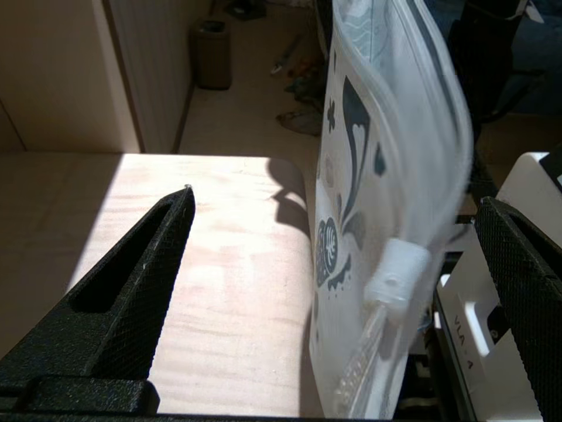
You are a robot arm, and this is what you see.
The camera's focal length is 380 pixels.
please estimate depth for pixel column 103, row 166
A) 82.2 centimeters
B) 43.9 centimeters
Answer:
B
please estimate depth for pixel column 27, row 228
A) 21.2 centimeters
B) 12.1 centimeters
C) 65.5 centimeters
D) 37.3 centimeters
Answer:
D
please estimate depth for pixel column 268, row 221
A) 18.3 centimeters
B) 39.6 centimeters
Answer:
B
